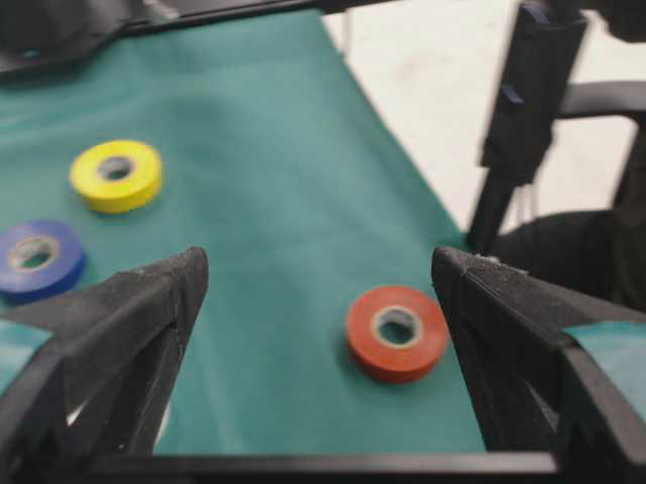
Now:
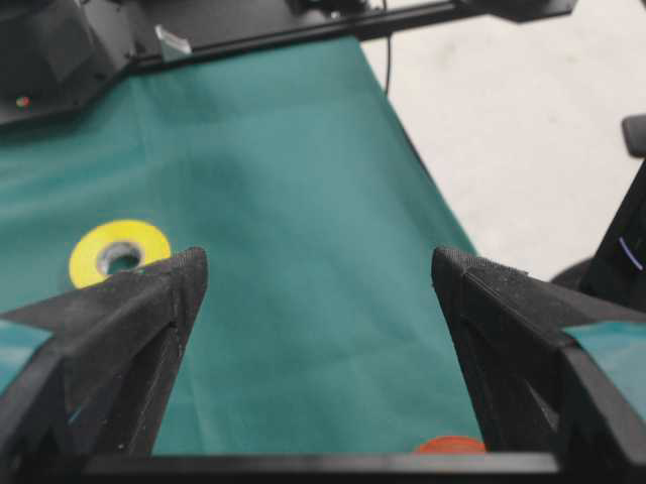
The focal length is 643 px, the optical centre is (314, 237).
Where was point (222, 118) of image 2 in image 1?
[204, 70]
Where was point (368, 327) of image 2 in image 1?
[332, 222]
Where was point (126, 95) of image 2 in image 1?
[119, 52]
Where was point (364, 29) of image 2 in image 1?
[328, 5]
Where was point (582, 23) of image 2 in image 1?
hidden
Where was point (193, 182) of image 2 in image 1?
[179, 117]
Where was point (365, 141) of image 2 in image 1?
[329, 87]
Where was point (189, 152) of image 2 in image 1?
[175, 95]
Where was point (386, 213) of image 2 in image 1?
[346, 140]
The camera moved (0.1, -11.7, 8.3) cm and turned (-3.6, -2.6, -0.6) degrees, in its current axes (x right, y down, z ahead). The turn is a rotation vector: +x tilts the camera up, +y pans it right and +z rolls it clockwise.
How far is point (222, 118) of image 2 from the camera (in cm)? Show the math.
Match in image 1: (204, 70)
Lens distortion: small
Without the rotation = (204, 70) rotated by (3.6, 2.6, 0.6) degrees = (234, 26)
Shift in y = 26 - 118 = -92 px
Pixels from centre = 26 - 237 = -211 px
Depth = (focal length · move down - pixels from centre · move ahead) / shift = (643 · (-11.7) - (-211) · 8.3) / (-92) = (-7523.1 - (-1751.3)) / (-92) = -5771.8 / (-92) = 62.7 cm
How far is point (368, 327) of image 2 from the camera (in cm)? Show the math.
Match in image 1: (332, 222)
Lens distortion: small
Without the rotation = (332, 222) rotated by (3.6, 2.6, 0.6) degrees = (362, 182)
Shift in y = 182 - 327 = -145 px
Pixels from centre = 182 - 237 = -55 px
Depth = (focal length · move down - pixels from centre · move ahead) / shift = (643 · (-11.7) - (-55) · 8.3) / (-145) = (-7523.1 - (-456.5)) / (-145) = -7066.6 / (-145) = 48.7 cm
